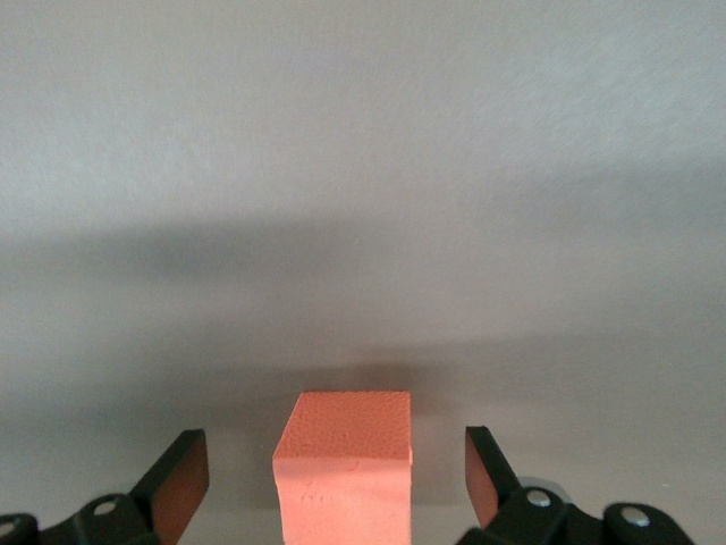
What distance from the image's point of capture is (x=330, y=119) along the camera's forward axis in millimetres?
212

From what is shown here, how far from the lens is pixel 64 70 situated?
0.21 meters

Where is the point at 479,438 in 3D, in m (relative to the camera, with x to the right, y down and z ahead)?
(0.036, 0.052, 0.138)

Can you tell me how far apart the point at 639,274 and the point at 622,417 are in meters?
0.08

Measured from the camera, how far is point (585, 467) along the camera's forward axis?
0.796 feet

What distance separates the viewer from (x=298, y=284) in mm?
231

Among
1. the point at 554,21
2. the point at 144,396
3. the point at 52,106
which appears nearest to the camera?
the point at 554,21

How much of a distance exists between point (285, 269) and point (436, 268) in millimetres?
78

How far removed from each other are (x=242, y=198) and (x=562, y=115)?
0.522 feet

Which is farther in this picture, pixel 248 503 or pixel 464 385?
pixel 248 503

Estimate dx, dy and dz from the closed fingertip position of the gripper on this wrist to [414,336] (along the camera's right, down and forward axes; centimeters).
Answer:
(3.7, -2.7, 7.1)

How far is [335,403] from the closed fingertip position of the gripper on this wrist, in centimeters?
5.3

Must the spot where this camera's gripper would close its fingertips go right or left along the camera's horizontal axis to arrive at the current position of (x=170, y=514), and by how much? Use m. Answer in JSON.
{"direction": "left", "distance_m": 0.043}

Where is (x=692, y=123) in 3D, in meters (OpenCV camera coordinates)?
(0.150, -0.069, 0.199)

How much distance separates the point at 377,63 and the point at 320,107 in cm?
3.4

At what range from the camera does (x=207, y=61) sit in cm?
20.7

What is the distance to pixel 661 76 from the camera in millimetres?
196

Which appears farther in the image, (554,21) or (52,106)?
(52,106)

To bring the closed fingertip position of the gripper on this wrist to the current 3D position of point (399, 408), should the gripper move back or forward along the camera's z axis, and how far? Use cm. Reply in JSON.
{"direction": "forward", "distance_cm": 4.8}

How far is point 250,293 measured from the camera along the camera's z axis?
233 mm

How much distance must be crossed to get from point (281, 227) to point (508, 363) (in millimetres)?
139

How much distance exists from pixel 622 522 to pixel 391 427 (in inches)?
4.37

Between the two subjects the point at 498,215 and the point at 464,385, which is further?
the point at 464,385

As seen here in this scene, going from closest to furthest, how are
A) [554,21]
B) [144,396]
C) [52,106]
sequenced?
[554,21]
[52,106]
[144,396]

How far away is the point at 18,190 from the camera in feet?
0.75

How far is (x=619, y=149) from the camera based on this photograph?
0.20 m

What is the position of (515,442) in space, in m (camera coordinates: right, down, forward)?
(0.083, 0.093, 0.243)
